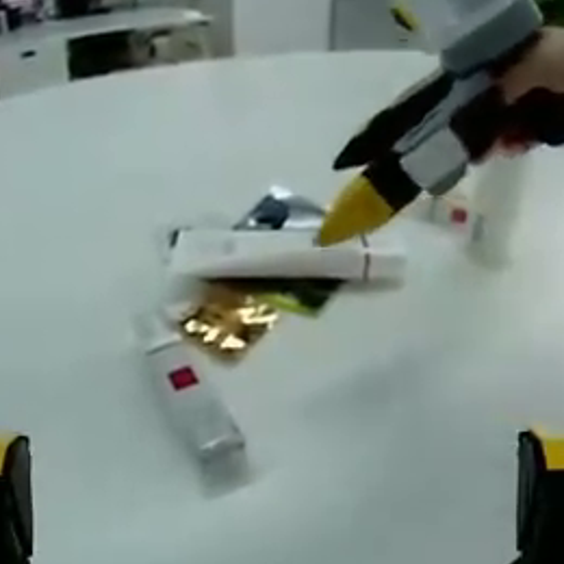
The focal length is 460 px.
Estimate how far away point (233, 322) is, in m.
0.330
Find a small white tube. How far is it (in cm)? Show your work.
Pixel: (204, 252)
Edges: (170, 251), (404, 257)
Size in the image = sqrt((404 - 170)^2 + (257 - 251)^2) = 234 px
Physical size: about 19.2 cm
Distance = focal length * physical size / size in the image = 460 * 19.2 / 234 = 37.7 cm
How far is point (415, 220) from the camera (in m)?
0.451
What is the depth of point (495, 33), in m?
0.199
